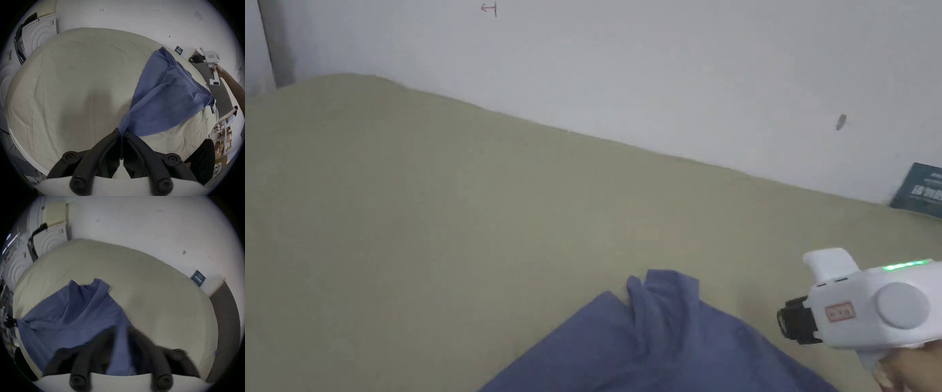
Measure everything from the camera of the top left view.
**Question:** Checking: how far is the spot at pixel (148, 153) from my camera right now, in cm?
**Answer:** I'd say 5.0 centimeters.

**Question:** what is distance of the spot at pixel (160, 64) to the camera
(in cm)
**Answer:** That's 26.3 centimeters.

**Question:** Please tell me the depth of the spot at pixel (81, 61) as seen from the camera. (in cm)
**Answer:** 18.0 centimeters from the camera.

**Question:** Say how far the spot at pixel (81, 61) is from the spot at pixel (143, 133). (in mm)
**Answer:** About 261 millimeters.

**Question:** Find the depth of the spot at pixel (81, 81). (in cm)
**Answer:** Maybe 15.0 centimeters.

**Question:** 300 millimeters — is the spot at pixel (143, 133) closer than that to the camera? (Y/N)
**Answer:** Y

